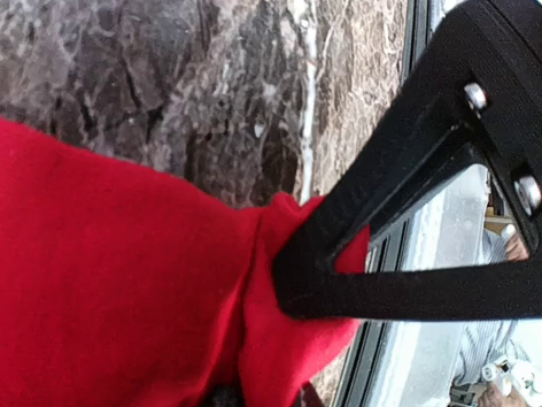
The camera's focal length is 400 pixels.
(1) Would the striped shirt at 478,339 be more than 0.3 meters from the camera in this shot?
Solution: yes
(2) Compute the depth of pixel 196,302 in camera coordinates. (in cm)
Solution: Depth: 8 centimeters.
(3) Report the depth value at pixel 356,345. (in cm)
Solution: It's roughly 17 centimeters from the lens.
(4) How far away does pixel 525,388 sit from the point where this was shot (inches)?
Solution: 24 inches, roughly.
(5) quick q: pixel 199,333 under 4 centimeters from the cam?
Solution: no
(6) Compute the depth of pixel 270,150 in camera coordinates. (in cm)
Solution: 11 centimeters.
